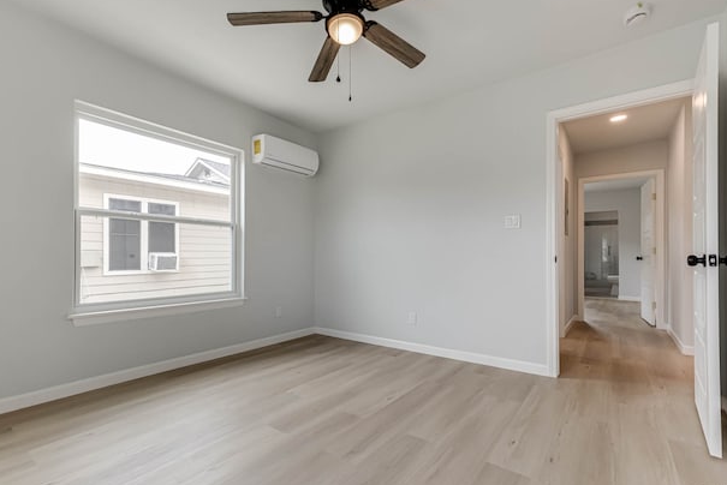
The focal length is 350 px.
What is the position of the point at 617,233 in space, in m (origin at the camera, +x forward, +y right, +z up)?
(8.41, 6.09, 0.21)

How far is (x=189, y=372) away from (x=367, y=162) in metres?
2.84

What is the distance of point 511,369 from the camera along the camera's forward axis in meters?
3.04

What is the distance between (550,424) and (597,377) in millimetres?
1131

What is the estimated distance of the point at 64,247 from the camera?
2424mm

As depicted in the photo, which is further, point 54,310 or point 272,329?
point 272,329

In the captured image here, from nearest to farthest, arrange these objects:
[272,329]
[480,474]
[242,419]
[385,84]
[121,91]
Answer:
1. [480,474]
2. [242,419]
3. [121,91]
4. [385,84]
5. [272,329]

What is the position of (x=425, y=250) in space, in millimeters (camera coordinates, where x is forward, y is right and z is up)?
(3614, 649, -83)

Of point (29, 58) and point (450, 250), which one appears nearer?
point (29, 58)

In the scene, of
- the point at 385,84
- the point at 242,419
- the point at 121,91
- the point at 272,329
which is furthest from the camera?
the point at 272,329

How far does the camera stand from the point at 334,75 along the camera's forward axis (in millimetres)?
3087

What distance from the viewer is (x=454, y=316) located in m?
3.39

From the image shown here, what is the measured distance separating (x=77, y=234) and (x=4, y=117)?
84 centimetres

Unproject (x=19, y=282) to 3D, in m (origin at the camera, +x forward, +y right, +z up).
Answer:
(2.22, -2.25, -0.26)

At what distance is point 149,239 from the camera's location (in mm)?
2986

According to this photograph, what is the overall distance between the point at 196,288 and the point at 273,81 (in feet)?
6.89

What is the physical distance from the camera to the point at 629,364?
10.5 feet

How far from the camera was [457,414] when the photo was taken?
218 cm

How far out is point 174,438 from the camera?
1875 millimetres

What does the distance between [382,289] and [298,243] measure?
1.24 meters

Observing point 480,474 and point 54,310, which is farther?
point 54,310

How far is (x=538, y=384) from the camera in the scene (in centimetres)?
269

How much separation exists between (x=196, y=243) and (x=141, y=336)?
0.97 m
